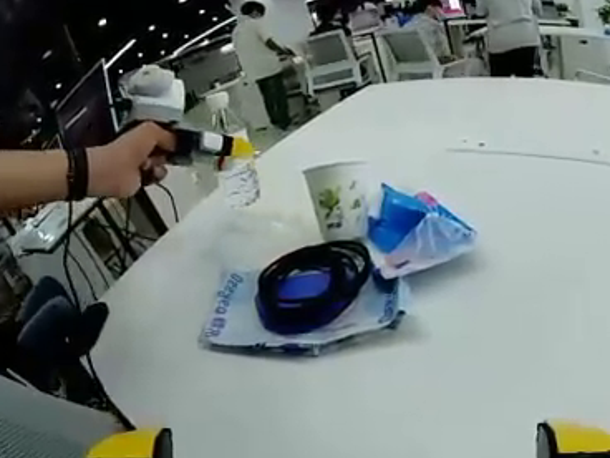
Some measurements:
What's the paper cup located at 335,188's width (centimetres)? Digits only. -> 5
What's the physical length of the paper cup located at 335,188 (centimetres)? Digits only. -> 8
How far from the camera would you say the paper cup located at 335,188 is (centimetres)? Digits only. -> 34
